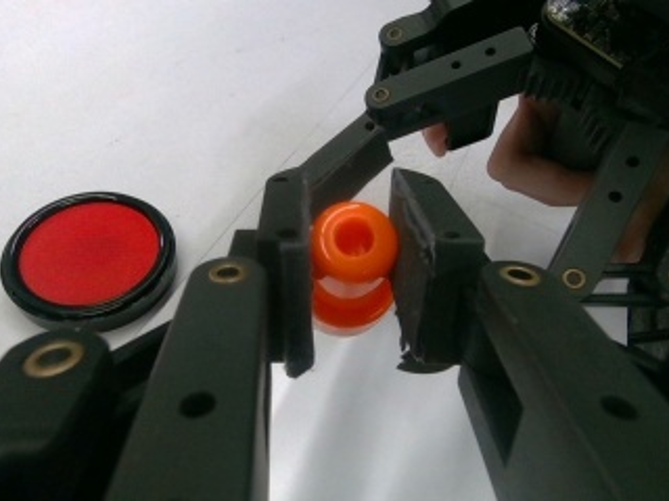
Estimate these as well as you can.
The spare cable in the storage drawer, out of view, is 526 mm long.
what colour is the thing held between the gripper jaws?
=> Bright orange.
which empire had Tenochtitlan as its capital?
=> Tenochtitlan was the capital of the Aztec Empire.
Range to the spot at (44, 151)?
=> 23.5 cm.
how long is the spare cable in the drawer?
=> The spare cable is 526 mm long.
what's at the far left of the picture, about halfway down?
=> It's a round, shallow container that looks like an ink pad.
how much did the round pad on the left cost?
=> Can't tell from the photo.
Identify whichever of the point at (352, 268) and the spot at (264, 111) lies farther from the camera.
=> The spot at (264, 111).
